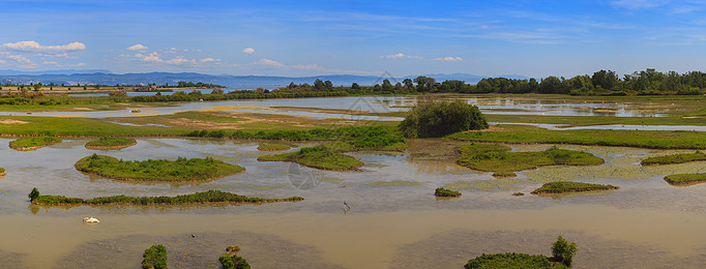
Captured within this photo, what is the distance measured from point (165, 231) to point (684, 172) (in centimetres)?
2228

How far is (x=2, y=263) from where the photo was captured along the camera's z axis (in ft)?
45.0

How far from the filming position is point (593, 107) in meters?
76.4

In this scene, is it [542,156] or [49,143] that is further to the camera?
[49,143]

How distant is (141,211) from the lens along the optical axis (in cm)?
1867

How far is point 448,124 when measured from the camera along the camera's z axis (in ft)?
131

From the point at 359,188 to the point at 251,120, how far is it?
33.6m

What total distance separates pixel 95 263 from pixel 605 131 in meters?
35.6

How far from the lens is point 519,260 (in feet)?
44.4

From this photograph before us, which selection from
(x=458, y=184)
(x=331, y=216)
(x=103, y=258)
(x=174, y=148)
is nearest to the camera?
(x=103, y=258)

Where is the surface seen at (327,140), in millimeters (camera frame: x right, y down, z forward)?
(-1784, 399, 38237)

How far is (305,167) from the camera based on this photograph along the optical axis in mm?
27332

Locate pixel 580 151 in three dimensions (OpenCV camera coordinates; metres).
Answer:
(12.22, 0.92, 29.47)

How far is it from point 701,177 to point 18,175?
1189 inches

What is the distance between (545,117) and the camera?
2200 inches

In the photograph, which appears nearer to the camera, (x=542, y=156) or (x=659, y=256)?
(x=659, y=256)

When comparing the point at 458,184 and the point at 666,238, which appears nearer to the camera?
the point at 666,238

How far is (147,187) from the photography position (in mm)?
22448

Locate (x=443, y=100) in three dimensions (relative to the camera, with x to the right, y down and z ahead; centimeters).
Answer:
(696, -259, 4199)

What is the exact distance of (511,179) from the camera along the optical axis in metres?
24.0

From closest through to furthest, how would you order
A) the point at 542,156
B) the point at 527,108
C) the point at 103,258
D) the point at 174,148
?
the point at 103,258 → the point at 542,156 → the point at 174,148 → the point at 527,108

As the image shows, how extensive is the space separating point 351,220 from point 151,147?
71.9ft

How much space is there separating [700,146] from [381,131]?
19559 millimetres
